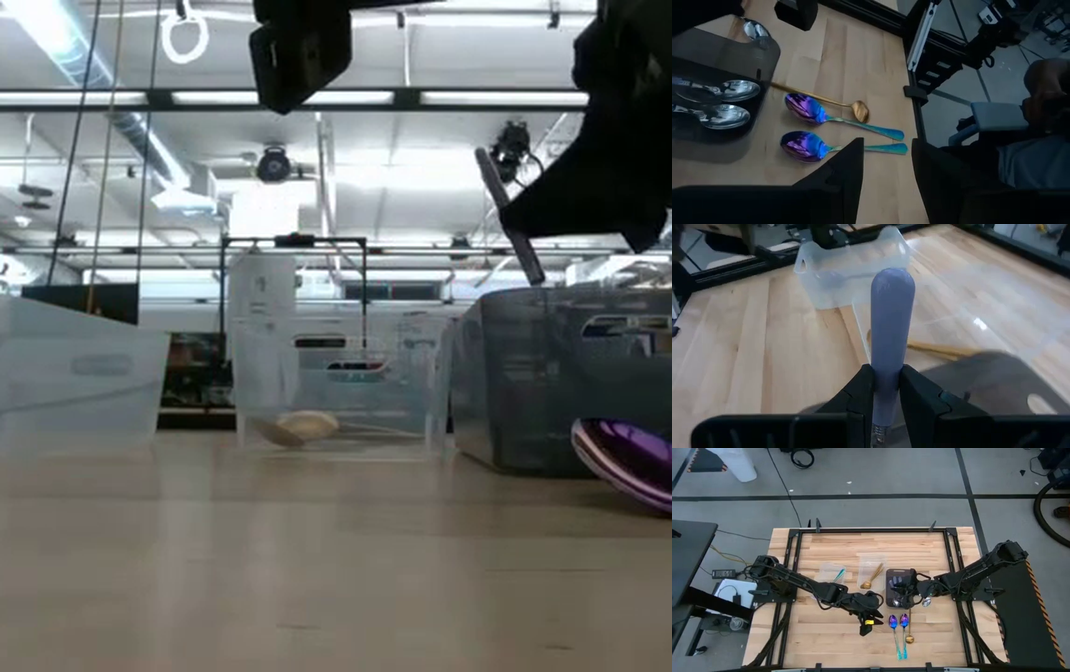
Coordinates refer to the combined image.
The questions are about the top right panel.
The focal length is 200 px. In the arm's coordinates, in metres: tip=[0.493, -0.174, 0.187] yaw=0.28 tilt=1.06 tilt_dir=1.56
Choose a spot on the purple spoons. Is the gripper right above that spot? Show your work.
Purple spoons: at (806, 109)
Spot straight below the gripper: (812, 210)
Offset right in the picture ≈ -0.037 m
Offset up in the picture ≈ 0.119 m
Picture right, in the arm's axes = (cos(yaw), sin(yaw)) = (cos(0.28), sin(0.28)) = (0.961, 0.276)
Picture up, in the arm's axes = (-sin(yaw), cos(yaw)) = (-0.276, 0.961)
Move = offset right × picture right + offset up × picture up = -0.037 × (0.961, 0.276) + 0.119 × (-0.276, 0.961) = (-0.068, 0.104) m
New position = tip + move = (0.493, -0.174) + (-0.068, 0.104) = (0.425, -0.070) m
Length of the move = √((-0.068)² + 0.104²) = 0.124 m
Lined up (within 0.02 m)? 0.124 ≥ 0.02, so no
